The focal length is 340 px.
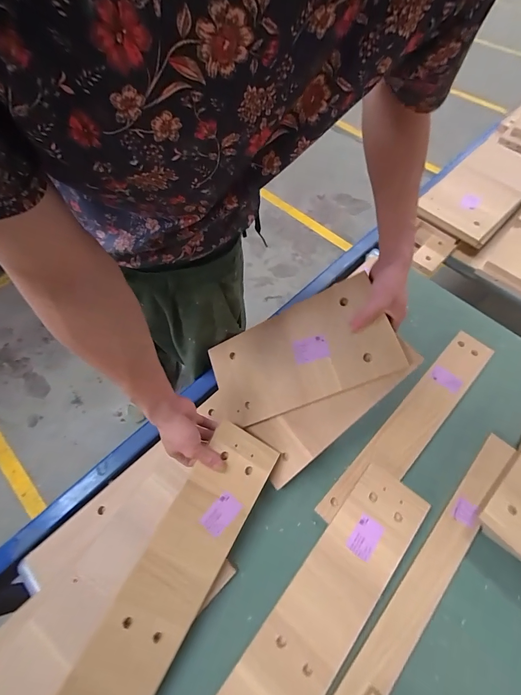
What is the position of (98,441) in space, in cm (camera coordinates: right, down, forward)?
(-60.2, 34.9, 125.0)

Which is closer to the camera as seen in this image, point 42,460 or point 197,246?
point 197,246

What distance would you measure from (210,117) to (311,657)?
0.67 m

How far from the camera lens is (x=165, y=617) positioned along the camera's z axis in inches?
19.11

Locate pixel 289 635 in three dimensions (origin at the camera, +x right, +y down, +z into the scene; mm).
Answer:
(43, 428, 500)

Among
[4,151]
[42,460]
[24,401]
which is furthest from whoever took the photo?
[24,401]

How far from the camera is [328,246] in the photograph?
169.3cm

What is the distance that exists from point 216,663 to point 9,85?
2.250ft

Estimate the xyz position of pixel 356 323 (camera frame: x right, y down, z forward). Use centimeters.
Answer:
(14.7, -3.7, 51.7)

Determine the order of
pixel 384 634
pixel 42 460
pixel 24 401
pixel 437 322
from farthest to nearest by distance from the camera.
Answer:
1. pixel 24 401
2. pixel 42 460
3. pixel 437 322
4. pixel 384 634

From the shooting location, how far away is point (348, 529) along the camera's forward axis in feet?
1.83

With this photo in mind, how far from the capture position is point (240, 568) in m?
0.56

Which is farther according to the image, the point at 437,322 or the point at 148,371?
the point at 437,322

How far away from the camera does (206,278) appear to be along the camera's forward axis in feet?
1.74

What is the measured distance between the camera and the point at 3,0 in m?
0.15

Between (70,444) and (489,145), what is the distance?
173.5 cm

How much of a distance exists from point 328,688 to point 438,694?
0.549 ft

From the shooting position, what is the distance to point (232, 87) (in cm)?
20.4

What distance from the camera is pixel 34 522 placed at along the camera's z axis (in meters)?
0.61

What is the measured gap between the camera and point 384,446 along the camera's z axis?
626 millimetres

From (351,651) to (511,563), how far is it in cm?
30.4

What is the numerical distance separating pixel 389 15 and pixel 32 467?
4.725 feet

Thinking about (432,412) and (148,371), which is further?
(432,412)
